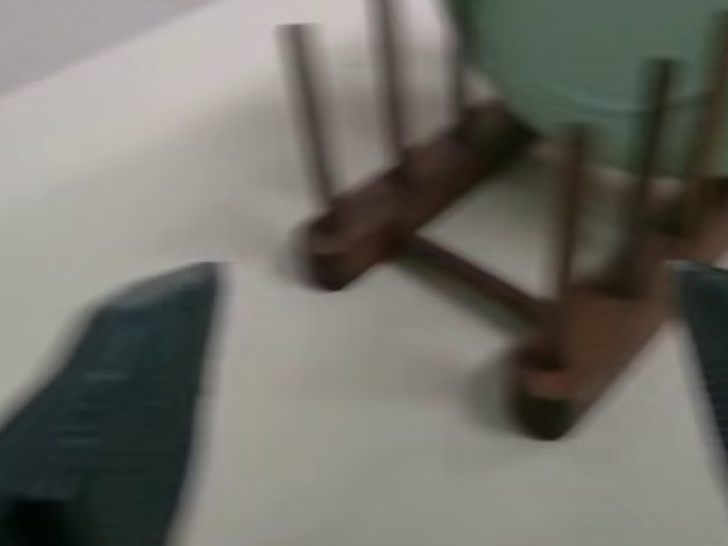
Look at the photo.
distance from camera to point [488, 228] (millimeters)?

I'd estimate 268 mm.

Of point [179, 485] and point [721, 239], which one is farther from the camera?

The more distant is point [721, 239].

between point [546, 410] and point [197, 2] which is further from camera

It's point [197, 2].

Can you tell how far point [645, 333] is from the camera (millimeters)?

Its depth is about 212 mm.

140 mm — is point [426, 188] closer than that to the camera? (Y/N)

N

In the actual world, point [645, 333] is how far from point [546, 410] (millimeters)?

About 46 mm, straight-line.

